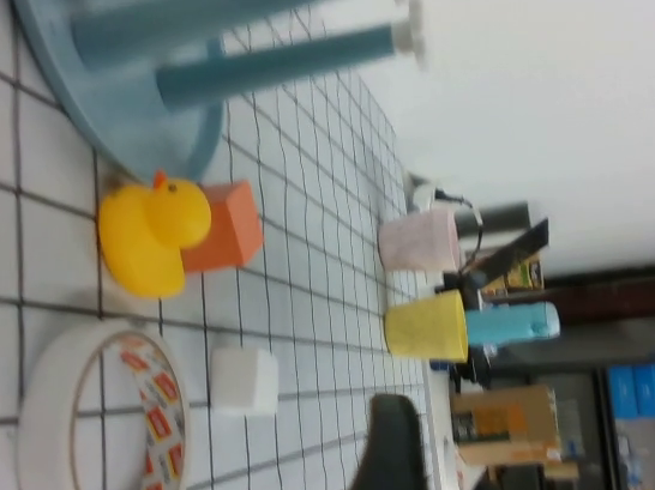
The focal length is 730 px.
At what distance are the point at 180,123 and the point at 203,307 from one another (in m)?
0.102

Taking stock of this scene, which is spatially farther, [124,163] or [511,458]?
[511,458]

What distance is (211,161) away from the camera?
427 mm

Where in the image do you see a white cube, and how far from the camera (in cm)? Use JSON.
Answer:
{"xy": [246, 380], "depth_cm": 39.0}

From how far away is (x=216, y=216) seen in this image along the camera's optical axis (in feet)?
1.184

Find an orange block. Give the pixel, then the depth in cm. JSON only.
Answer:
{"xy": [227, 224], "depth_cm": 36.4}

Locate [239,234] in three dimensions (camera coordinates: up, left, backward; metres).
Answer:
(0.006, 0.045, -0.371)

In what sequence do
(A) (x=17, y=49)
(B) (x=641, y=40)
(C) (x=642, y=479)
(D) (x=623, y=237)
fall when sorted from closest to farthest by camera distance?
(A) (x=17, y=49) → (B) (x=641, y=40) → (D) (x=623, y=237) → (C) (x=642, y=479)

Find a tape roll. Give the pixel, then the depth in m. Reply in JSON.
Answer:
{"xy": [102, 434], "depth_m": 0.296}

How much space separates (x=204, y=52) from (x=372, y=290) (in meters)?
0.414

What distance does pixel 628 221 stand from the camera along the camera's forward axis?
70.77 inches

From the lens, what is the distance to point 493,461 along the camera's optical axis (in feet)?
4.304

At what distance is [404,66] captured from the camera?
2.960ft

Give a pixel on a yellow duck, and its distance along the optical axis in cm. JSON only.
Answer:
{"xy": [150, 230], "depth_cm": 31.3}

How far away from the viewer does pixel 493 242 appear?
1896 mm

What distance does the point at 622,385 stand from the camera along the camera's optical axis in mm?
2327

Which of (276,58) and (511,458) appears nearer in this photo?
(276,58)

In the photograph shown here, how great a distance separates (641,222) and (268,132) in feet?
4.956

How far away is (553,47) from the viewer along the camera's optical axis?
88.1cm

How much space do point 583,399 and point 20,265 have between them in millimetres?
2381

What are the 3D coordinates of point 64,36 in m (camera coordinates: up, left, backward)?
(0.087, 0.110, -0.311)
